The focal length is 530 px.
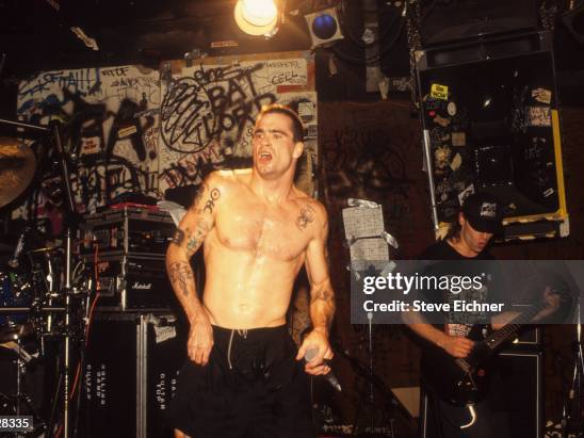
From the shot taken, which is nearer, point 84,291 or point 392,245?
point 84,291

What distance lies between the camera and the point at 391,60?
658cm

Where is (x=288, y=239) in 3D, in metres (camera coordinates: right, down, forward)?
(-0.02, 0.14, 3.55)

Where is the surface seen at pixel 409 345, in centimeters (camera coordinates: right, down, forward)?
(138, 149, 623)

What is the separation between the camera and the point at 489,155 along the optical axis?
6.06m

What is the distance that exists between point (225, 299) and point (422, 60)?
4.25m

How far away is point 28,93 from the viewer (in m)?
7.21

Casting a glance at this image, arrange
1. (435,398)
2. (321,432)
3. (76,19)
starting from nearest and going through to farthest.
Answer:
(435,398), (321,432), (76,19)

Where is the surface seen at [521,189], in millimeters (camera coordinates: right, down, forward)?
(2576, -335, 5957)

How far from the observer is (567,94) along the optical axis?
6.30 m

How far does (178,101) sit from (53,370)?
3.52 metres

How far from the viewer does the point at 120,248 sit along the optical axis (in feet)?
17.4

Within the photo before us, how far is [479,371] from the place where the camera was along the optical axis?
4352 millimetres

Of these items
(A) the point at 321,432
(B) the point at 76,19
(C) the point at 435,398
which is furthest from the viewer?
(B) the point at 76,19

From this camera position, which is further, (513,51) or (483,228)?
(513,51)

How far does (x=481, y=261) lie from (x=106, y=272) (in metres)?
3.61

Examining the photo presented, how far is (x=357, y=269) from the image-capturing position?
6.32 m

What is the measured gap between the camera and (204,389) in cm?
310

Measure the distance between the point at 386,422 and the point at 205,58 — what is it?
16.0ft

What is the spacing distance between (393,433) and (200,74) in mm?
4791

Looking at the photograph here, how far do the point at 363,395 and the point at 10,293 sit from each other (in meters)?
3.62

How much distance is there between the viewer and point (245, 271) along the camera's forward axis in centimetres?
334

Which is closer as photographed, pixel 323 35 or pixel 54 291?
pixel 54 291
